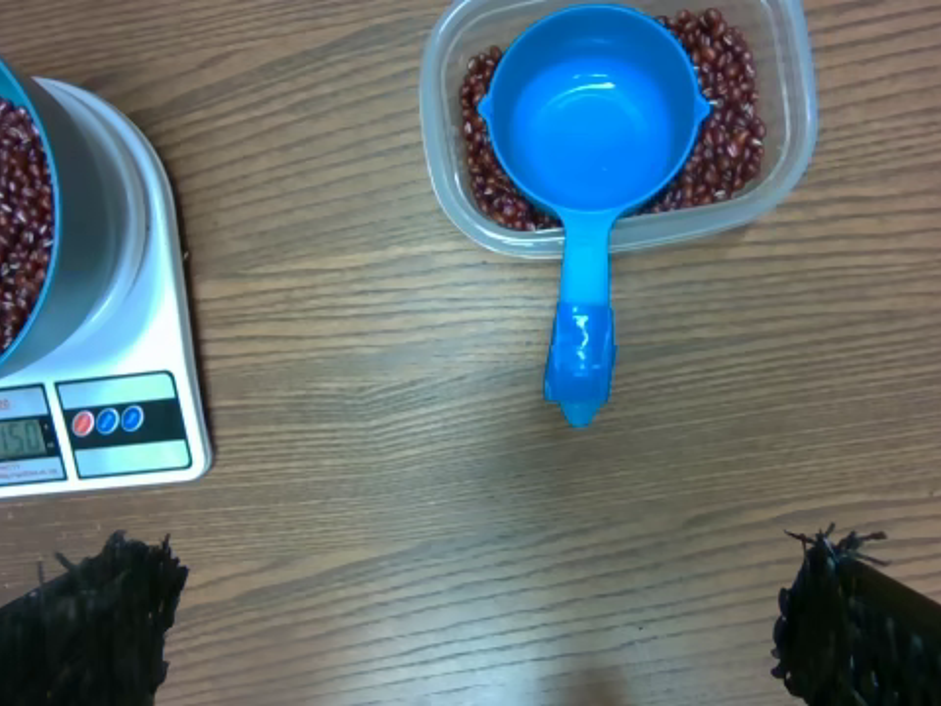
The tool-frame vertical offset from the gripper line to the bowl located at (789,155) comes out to 1.4 inches up.
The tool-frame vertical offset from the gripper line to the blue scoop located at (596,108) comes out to 2.0 inches up.
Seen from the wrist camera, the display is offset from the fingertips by 10.4 inches to the left.
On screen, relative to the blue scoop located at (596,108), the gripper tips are lower.
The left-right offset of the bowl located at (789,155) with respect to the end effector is 4.8 inches to the right.
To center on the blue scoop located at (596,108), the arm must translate right.
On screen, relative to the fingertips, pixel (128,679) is lower.
